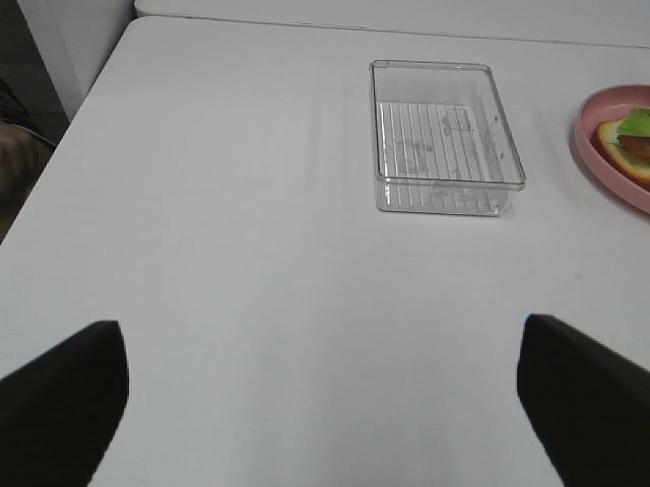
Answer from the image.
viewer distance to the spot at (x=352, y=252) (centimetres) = 44.6
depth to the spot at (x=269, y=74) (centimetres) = 61.5
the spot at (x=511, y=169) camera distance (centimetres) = 47.4
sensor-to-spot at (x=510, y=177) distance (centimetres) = 47.3
